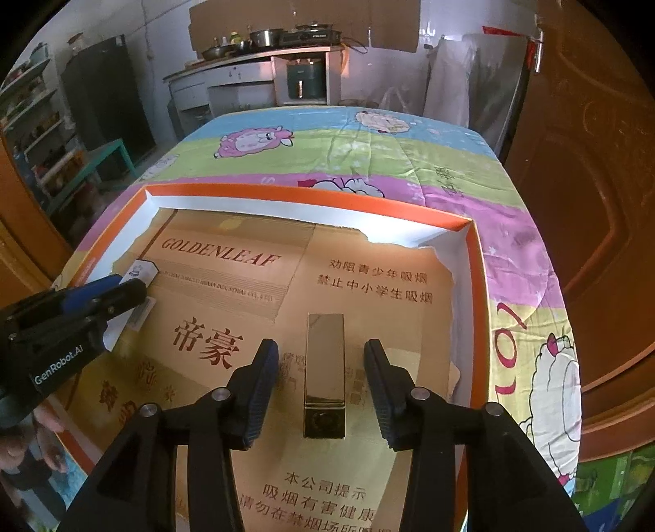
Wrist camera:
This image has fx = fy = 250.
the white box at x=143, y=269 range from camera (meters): 0.156
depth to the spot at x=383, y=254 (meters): 0.170
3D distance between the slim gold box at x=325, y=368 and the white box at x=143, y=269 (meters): 0.153
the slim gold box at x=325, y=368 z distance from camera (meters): 0.108
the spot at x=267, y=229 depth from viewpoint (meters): 0.189
